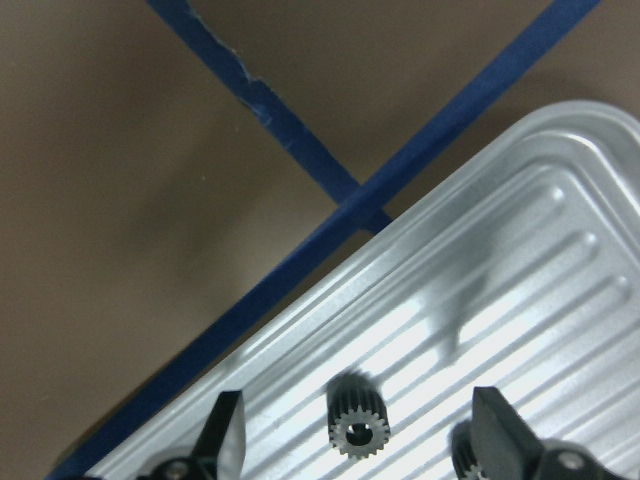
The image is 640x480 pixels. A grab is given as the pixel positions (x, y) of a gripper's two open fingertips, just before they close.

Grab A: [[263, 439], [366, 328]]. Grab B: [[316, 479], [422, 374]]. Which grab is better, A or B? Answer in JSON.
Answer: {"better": "B", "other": "misses"}

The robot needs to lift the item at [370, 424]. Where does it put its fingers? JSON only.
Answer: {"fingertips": [[299, 421], [420, 419]]}

